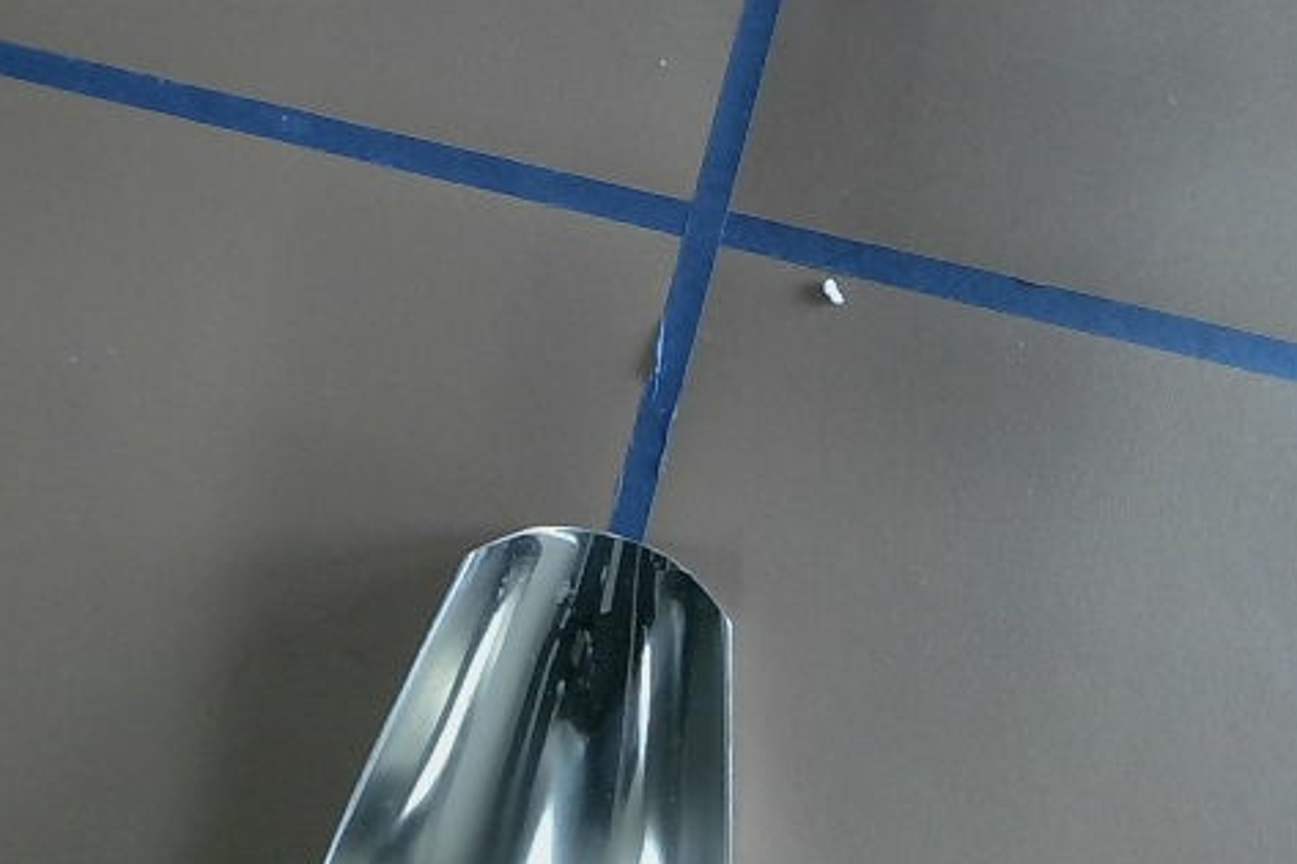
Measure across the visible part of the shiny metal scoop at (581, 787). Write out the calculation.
Real span ≈ 9.2 cm
Endpoints: (357, 787), (728, 787)
Span in the image = 728 − 357 = 371 px
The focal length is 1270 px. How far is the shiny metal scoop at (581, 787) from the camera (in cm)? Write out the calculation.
Depth = focal length × real span / span in the image = 1270 × 9.2 / 371 = 31.5 cm
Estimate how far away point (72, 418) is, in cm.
35.6
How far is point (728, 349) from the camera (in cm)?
34.6
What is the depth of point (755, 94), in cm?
35.3
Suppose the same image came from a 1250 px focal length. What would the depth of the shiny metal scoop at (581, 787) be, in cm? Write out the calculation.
Depth = focal length × real span / span in the image = 1250 × 9.2 / 371 = 31.0 cm
